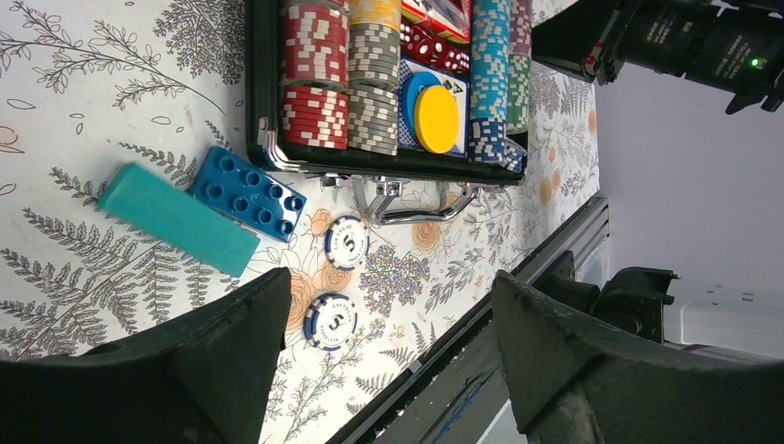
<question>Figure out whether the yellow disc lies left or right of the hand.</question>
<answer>right</answer>
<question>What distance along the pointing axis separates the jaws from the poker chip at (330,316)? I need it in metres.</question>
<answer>0.048 m</answer>
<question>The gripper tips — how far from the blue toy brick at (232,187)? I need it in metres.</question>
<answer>0.117 m</answer>
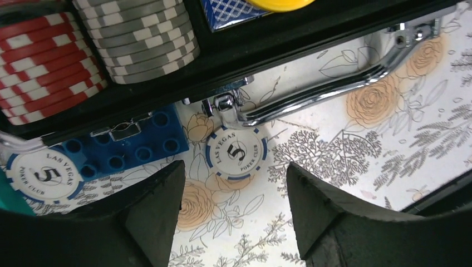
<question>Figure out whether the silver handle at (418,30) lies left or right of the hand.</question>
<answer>right</answer>
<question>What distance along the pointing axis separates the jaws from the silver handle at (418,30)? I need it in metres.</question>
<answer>0.032 m</answer>
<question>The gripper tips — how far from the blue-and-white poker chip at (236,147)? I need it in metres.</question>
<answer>0.012 m</answer>
